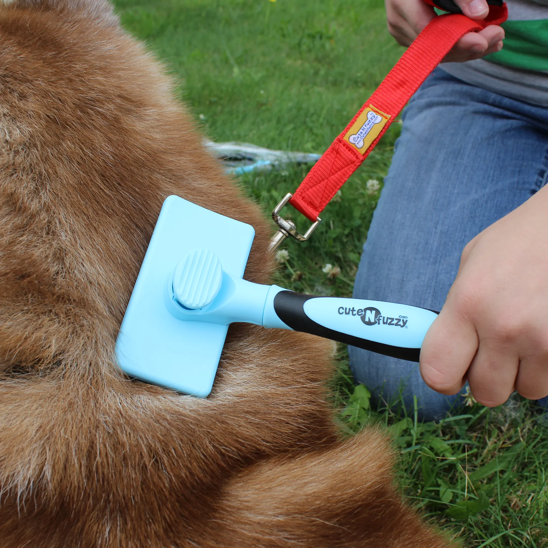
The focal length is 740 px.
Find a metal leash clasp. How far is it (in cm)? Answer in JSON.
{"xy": [288, 226], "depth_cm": 50.4}
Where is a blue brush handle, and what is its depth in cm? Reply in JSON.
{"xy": [351, 321], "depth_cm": 40.4}
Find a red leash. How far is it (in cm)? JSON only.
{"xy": [377, 116], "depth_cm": 54.9}
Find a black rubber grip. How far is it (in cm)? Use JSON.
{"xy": [305, 325], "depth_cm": 41.1}
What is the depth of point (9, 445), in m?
0.36
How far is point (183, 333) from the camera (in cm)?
41.4
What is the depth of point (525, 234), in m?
0.41
